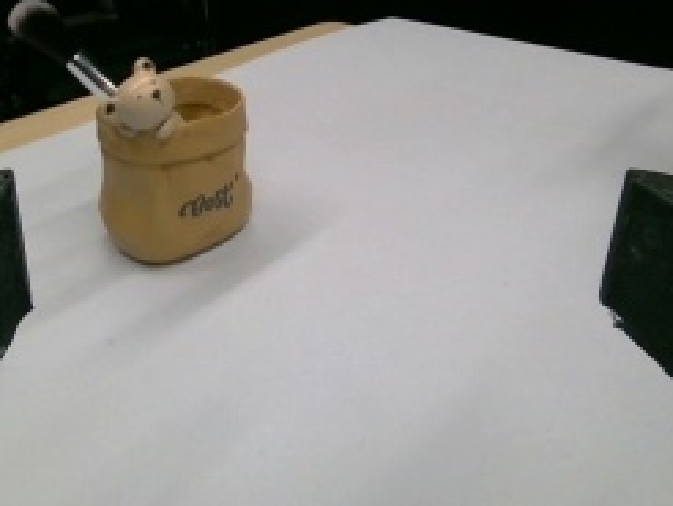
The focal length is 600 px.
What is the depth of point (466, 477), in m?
0.207
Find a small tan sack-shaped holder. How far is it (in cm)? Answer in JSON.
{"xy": [179, 190], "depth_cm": 29.6}
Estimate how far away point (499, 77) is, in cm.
54.9
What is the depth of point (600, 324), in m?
0.270
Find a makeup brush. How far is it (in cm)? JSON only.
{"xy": [58, 45], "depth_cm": 28.4}
